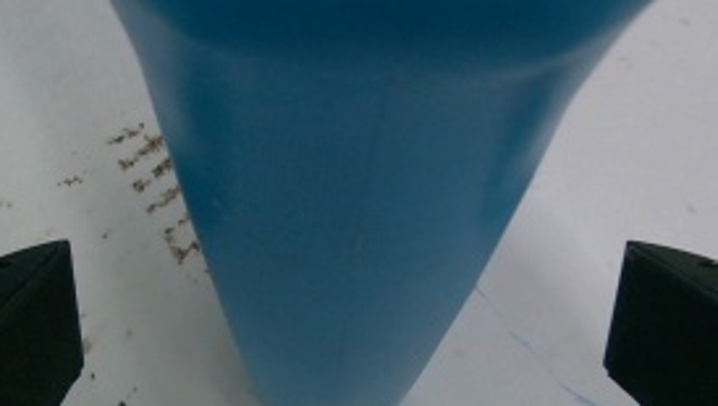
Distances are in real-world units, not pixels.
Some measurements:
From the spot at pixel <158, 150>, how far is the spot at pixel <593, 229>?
15.6 centimetres.

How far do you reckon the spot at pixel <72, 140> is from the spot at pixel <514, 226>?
16.5 centimetres.

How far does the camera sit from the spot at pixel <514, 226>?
20.2 centimetres.

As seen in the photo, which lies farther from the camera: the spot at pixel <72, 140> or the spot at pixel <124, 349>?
The spot at pixel <72, 140>.

